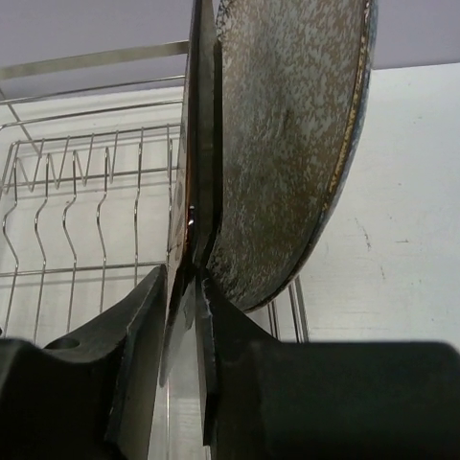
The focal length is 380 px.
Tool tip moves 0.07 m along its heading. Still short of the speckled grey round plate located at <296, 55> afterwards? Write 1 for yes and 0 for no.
1
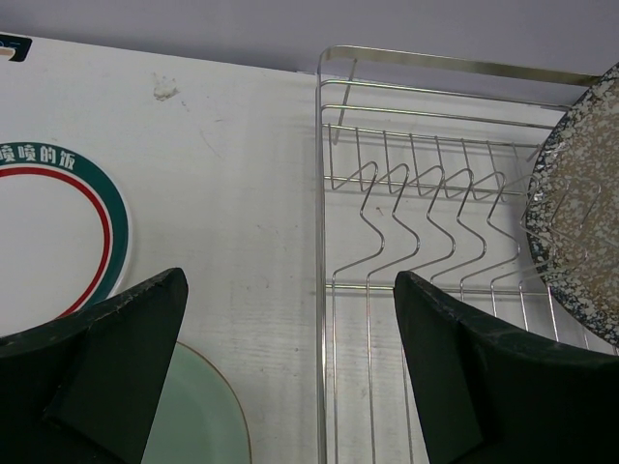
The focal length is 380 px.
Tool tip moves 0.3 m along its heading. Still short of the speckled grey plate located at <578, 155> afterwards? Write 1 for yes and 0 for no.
0
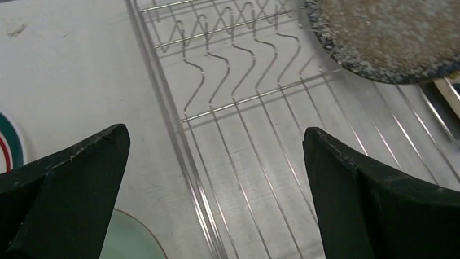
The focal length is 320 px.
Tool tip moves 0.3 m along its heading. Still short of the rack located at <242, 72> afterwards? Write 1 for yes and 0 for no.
0
